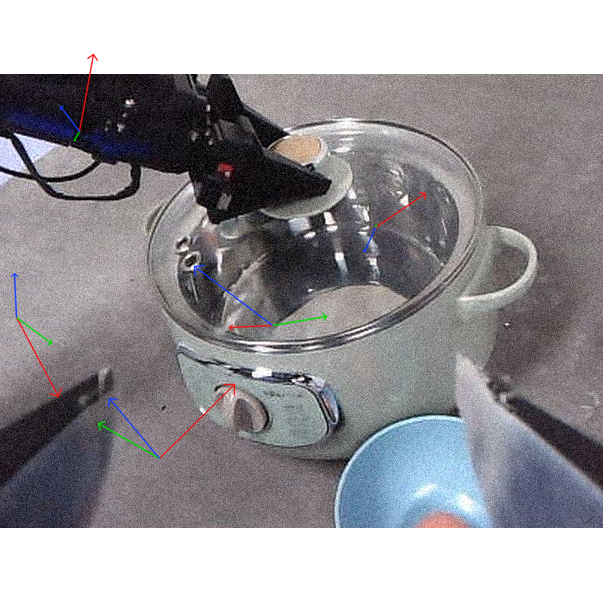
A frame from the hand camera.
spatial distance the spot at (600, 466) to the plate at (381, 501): 0.36 m
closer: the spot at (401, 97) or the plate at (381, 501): the plate at (381, 501)
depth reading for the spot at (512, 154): 0.69 m
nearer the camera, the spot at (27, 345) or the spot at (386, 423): the spot at (386, 423)
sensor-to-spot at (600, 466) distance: 0.10 m
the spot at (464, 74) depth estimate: 0.82 m
